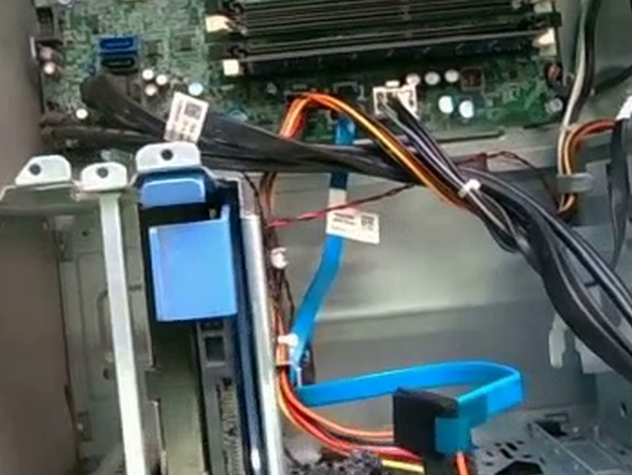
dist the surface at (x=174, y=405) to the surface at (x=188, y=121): 11 cm
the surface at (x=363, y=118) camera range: 29 cm
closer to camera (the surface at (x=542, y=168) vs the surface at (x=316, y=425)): The surface at (x=316, y=425)
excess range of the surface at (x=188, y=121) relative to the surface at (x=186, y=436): 6 cm
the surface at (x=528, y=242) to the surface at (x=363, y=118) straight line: 8 cm
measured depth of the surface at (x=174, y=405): 20 cm
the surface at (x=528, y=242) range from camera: 27 cm
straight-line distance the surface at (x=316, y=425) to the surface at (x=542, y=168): 17 cm
